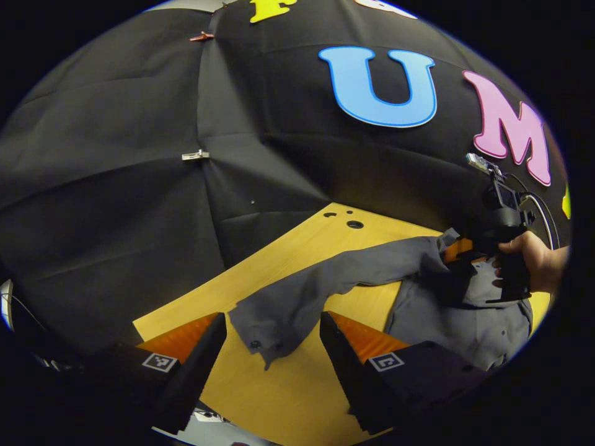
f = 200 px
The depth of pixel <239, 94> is 23 inches.
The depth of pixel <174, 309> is 10 inches.
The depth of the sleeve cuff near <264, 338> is 9 inches.
